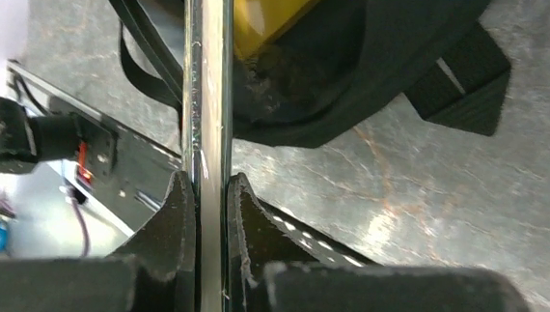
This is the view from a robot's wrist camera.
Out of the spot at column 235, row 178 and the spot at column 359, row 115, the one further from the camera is the spot at column 359, row 115.
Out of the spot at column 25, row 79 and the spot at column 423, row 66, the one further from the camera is the spot at column 25, row 79.
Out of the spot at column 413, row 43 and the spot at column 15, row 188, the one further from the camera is the spot at column 15, row 188.
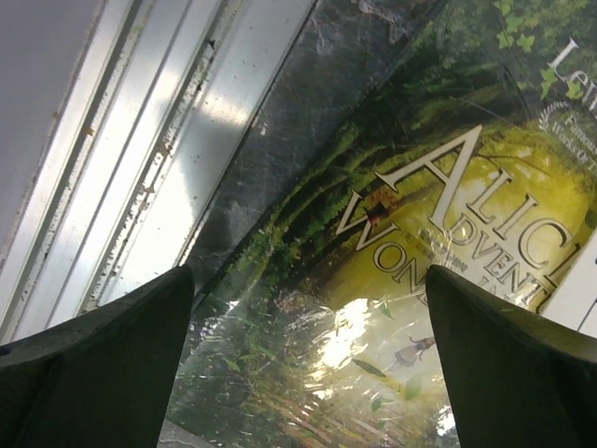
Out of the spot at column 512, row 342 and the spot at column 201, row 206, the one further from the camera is the spot at column 201, row 206.
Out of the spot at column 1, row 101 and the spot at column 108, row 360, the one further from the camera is the spot at column 1, row 101.
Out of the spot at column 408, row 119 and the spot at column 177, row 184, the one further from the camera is the spot at column 177, row 184.
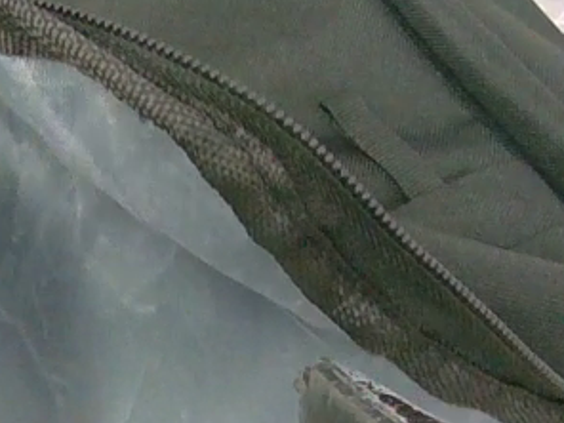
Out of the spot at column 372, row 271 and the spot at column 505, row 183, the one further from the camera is the spot at column 505, row 183.
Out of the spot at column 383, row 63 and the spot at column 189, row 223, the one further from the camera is the spot at column 383, row 63.
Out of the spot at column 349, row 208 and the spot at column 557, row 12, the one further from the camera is the spot at column 557, row 12.
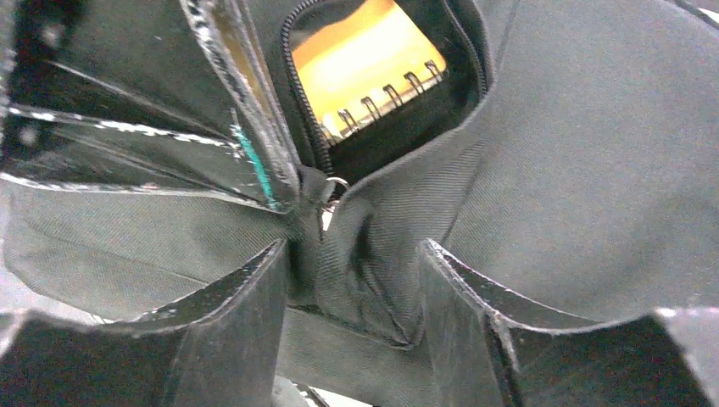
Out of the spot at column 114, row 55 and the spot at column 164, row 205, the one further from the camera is the spot at column 164, row 205.
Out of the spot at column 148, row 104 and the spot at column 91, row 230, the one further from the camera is the spot at column 91, row 230.
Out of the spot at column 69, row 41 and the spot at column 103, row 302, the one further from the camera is the spot at column 103, row 302.
